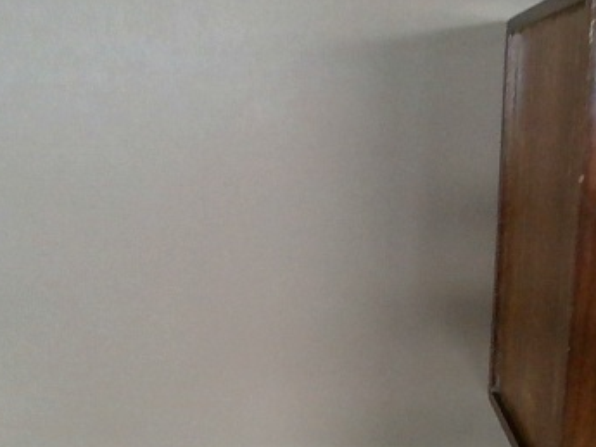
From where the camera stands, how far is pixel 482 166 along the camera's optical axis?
0.60 metres

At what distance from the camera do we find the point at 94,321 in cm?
65.1

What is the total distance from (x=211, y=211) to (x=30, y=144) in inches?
7.04

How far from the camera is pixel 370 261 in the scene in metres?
0.62

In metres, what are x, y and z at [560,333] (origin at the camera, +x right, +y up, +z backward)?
(0.168, -0.071, -0.422)

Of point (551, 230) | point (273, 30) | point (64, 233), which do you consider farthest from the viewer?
point (64, 233)

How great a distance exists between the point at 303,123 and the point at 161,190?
14.5 cm

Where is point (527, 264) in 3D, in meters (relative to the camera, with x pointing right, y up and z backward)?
(0.174, -0.032, -0.500)

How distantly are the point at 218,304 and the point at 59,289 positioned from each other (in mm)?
155

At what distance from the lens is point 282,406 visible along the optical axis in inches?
25.64

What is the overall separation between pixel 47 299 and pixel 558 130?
0.48 meters

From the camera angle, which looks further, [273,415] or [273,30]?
[273,415]

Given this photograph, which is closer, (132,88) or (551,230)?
(551,230)

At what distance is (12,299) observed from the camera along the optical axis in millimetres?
653

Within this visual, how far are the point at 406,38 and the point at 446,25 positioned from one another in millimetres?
36

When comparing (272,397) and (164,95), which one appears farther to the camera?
(272,397)

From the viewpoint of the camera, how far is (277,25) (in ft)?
1.94

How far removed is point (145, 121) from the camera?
0.61 metres

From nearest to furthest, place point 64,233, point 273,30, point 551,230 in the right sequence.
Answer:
1. point 551,230
2. point 273,30
3. point 64,233

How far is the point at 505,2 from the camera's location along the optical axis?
0.57m

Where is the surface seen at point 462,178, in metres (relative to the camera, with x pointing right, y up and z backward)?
(0.148, 0.040, -0.601)

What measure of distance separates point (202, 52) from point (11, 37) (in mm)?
174

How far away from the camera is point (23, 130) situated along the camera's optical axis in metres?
0.62
